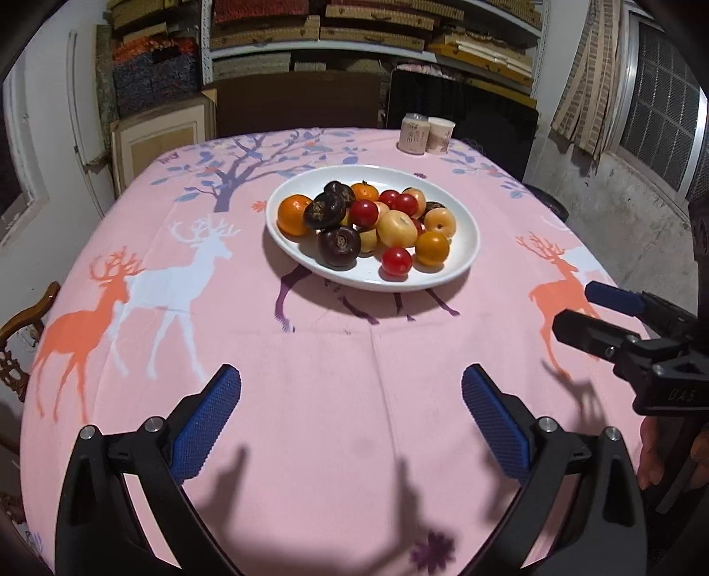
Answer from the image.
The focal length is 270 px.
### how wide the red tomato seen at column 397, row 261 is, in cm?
3.0 cm

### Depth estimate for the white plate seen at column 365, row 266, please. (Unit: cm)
28.0 cm

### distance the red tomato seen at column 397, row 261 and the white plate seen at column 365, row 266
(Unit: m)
0.038 m

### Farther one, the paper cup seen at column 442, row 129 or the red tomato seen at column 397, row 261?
the paper cup

